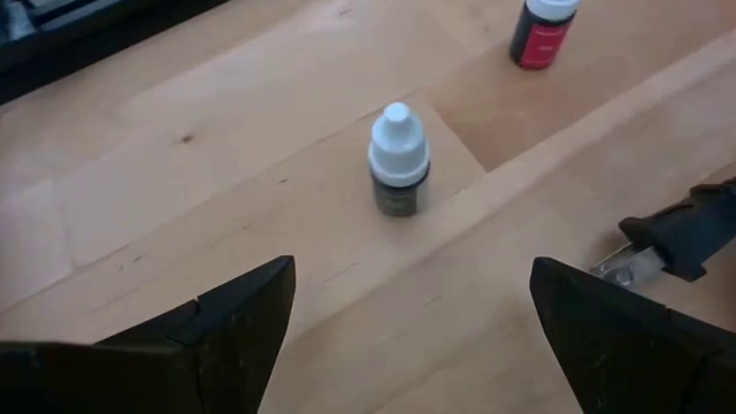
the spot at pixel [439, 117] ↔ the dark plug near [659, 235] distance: 7.9 centimeters
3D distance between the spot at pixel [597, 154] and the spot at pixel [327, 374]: 11.8 centimeters
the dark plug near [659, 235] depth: 9.9 centimeters
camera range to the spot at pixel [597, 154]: 13.2 centimeters
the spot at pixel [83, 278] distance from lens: 12.4 centimeters
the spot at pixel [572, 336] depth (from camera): 8.6 centimeters
